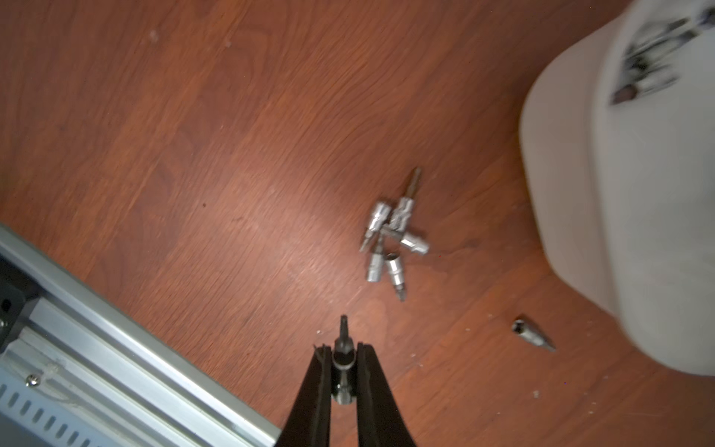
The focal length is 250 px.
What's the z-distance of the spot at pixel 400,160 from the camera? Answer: Approx. 16.2 centimeters
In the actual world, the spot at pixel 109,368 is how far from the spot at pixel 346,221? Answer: Approx. 21.2 centimeters
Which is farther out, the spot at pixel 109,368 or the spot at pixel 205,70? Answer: The spot at pixel 109,368
